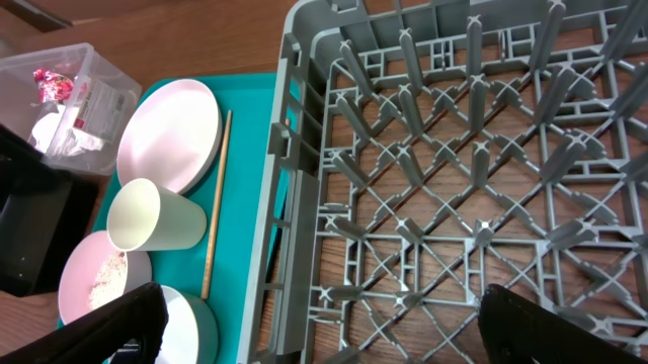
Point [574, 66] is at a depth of 27.9cm.
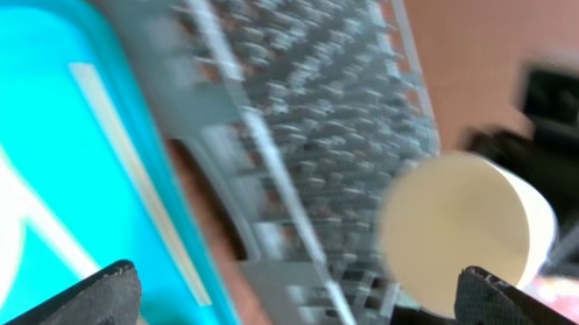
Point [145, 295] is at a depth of 31.6cm.
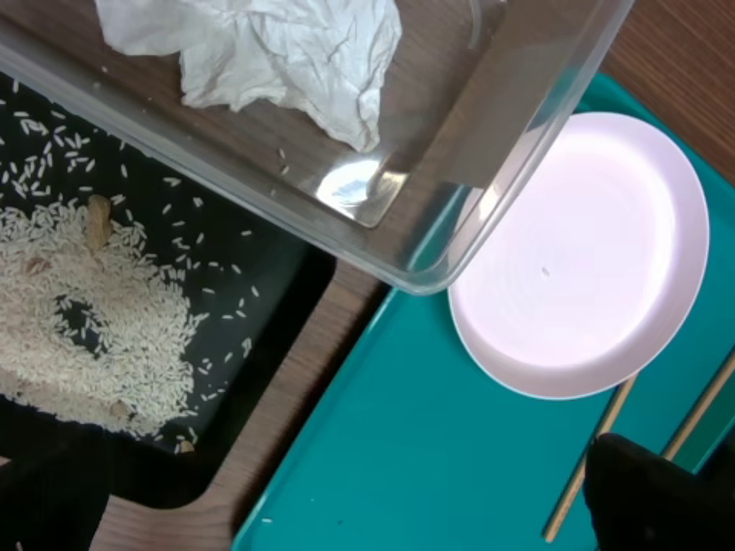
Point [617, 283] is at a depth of 35.4cm.
